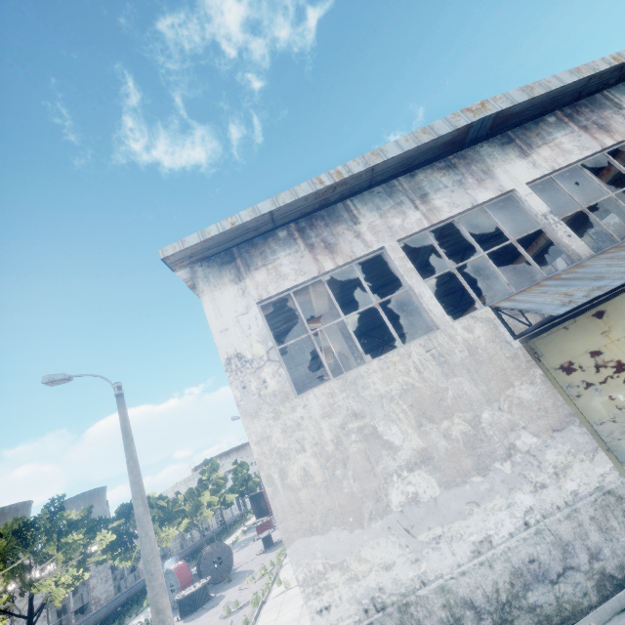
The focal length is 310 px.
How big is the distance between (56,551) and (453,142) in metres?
25.9

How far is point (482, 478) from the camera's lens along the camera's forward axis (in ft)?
20.2

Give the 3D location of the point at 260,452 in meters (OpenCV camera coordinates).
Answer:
(-1.12, 3.00, 6.69)

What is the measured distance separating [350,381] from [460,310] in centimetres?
2669

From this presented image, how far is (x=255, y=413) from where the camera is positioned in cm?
701

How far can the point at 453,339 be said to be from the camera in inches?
286

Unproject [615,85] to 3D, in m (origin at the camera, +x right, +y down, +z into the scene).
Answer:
(9.76, -7.31, 10.06)

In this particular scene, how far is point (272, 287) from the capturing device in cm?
819

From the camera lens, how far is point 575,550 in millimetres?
5629

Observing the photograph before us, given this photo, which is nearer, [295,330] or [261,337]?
[261,337]

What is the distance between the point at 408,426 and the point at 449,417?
2.92 ft

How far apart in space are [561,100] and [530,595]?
12773 mm

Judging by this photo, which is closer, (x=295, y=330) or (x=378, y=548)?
(x=378, y=548)

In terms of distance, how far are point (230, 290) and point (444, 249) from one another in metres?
12.1

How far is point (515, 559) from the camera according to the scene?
565 centimetres

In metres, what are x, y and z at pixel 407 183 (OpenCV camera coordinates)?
(2.78, -3.78, 9.12)

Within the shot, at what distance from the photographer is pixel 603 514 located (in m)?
5.79

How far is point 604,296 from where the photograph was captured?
727cm

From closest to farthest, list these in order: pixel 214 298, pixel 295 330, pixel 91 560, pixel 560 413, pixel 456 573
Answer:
pixel 456 573
pixel 560 413
pixel 214 298
pixel 295 330
pixel 91 560

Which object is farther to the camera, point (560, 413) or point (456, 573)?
point (560, 413)

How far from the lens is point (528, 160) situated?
9062 millimetres

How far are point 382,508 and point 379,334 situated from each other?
1991 centimetres

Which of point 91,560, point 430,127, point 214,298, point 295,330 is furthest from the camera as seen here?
point 91,560
